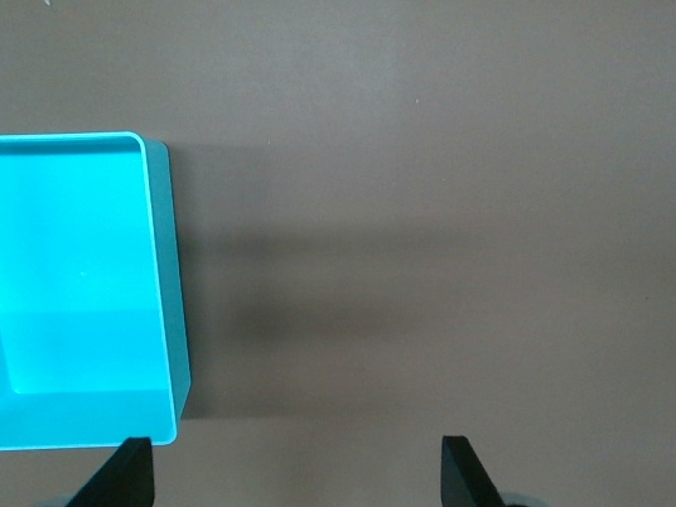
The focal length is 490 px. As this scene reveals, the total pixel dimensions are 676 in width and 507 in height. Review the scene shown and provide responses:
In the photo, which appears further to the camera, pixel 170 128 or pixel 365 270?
pixel 365 270

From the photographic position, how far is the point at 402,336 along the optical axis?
0.596m

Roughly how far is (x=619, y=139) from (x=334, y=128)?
319mm

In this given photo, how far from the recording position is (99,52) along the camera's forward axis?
0.501 meters

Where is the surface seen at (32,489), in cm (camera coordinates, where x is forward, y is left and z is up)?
(62.4, 40.1, -31.0)

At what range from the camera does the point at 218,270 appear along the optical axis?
56.5 cm

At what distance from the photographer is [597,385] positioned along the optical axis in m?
0.625

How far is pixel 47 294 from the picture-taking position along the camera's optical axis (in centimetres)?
55.9

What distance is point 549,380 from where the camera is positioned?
2.035ft

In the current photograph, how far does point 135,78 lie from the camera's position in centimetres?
51.0

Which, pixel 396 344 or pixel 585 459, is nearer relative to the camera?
pixel 396 344

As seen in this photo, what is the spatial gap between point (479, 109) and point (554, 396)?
1.227 feet

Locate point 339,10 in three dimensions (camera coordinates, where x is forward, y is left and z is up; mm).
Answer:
(503, -2, 249)

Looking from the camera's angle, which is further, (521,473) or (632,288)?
(521,473)

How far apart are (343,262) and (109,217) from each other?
0.269 m

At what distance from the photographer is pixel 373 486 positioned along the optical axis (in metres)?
0.647

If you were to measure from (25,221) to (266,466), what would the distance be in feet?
1.366

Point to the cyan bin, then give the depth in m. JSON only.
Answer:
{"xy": [168, 280], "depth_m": 0.500}
